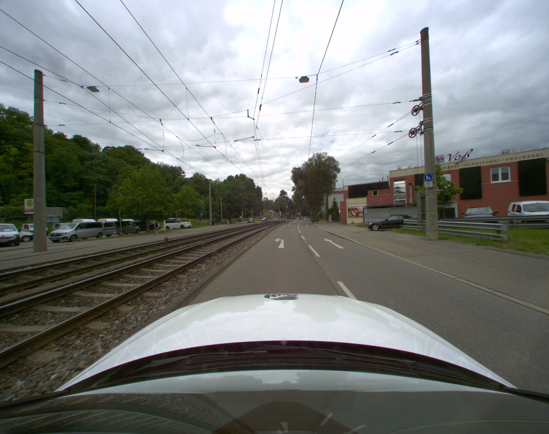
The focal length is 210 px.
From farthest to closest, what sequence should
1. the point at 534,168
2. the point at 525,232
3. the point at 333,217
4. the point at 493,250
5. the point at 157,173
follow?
the point at 333,217 > the point at 157,173 > the point at 534,168 > the point at 525,232 > the point at 493,250

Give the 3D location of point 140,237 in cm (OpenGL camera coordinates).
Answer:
(-1594, -243, -2383)

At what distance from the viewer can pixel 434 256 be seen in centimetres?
731

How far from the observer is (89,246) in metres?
14.8

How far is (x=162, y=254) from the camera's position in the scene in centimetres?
879

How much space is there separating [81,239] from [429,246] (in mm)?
30083

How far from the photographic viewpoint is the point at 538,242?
8.37 m

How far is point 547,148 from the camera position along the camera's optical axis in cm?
1937

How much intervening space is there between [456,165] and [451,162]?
55 cm

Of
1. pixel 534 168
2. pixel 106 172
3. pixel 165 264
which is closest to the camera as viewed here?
pixel 165 264

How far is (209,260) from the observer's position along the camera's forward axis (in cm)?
734

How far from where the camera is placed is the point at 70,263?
7.36m

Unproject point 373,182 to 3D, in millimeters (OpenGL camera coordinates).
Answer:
(16930, 5824, -36468)

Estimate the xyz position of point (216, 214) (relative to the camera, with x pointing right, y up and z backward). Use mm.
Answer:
(-15584, 201, -51812)

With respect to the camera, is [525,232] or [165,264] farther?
[525,232]

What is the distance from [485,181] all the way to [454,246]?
2059cm

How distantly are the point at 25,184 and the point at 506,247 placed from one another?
107 metres

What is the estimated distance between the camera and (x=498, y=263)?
5865mm

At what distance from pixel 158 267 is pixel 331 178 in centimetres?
4180

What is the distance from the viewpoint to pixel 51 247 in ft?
46.9

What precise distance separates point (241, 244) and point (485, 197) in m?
26.6

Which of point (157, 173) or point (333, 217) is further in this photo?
point (333, 217)

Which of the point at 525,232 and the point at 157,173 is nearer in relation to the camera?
the point at 525,232
